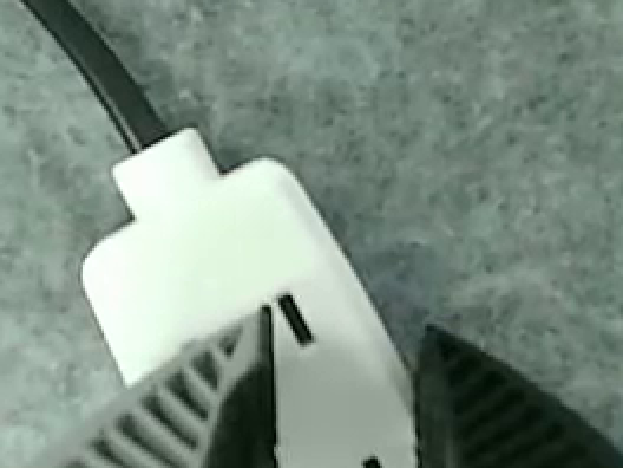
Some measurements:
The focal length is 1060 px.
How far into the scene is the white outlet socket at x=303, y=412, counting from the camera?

12.9 cm

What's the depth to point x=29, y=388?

14.1 cm

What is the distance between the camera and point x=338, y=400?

12.9 cm

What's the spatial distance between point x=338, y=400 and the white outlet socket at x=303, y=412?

0.4 cm

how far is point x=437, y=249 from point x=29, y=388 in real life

5.6 cm

